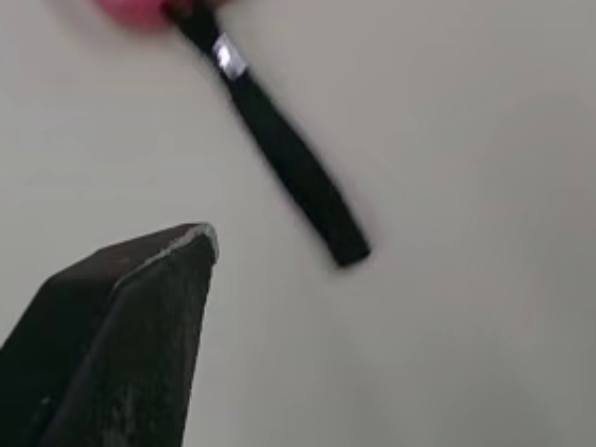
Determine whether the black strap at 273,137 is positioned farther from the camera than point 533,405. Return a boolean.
True
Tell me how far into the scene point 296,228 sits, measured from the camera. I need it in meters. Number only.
0.172
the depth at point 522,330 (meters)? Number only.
0.157
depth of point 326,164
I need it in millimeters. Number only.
175
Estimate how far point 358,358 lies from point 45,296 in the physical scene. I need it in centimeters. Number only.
9.2
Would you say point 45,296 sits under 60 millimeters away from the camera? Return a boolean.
False
